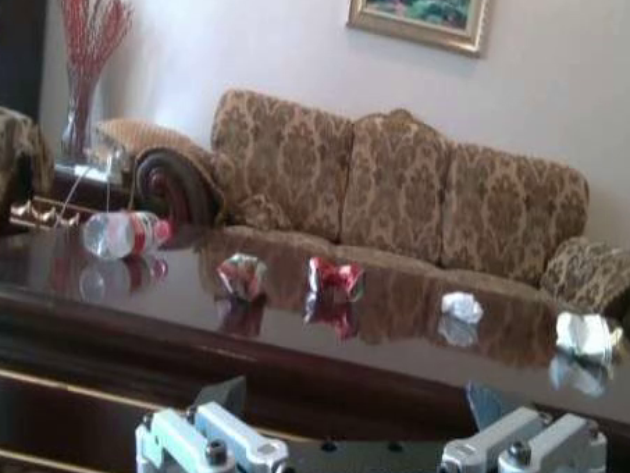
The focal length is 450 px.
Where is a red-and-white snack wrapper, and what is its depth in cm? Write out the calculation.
Pixel: (334, 283)
Endpoints: (309, 281), (363, 281)
Size in pixels = 363 - 309 = 54 px
Actual size ≈ 10.6 cm
Depth = focal length * actual size / size in pixels = 450 * 10.6 / 54 = 88.3 cm
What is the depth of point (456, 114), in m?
2.640
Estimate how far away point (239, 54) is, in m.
2.653
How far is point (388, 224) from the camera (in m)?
2.345
